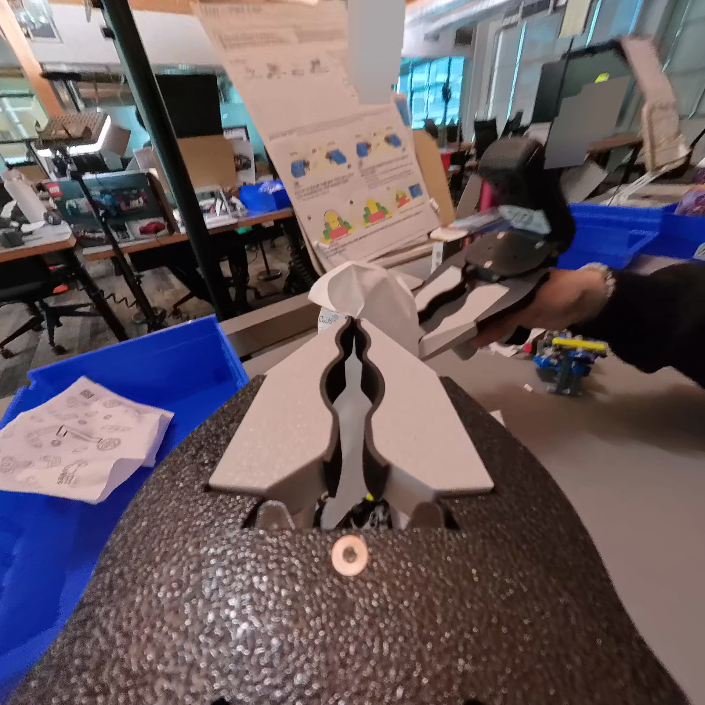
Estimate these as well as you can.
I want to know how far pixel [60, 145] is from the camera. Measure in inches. It's 42.1 in away.
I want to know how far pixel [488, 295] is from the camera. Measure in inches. It's 9.8 in away.
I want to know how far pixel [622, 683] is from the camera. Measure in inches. It's 1.5 in away.
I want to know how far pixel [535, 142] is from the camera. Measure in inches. It's 7.9 in away.
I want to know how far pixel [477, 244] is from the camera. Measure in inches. It's 11.4 in away.
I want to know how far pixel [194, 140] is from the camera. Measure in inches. It's 51.4 in away.
